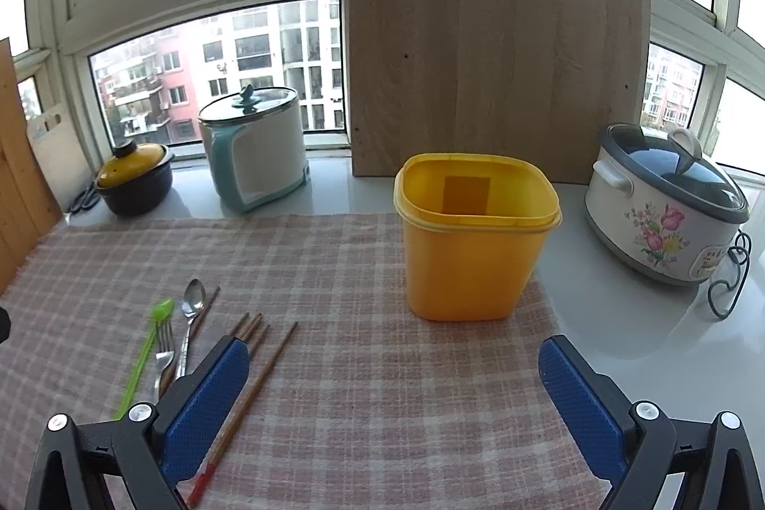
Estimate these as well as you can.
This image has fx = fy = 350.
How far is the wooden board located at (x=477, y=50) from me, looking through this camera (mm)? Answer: Its depth is about 479 mm.
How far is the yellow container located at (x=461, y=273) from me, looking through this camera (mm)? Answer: Its depth is about 297 mm.
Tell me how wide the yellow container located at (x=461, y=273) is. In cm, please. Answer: 12.0 cm wide.
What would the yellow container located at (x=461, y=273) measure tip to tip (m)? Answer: Maybe 0.169 m.
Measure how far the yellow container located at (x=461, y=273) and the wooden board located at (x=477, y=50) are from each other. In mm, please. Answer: approx 382 mm
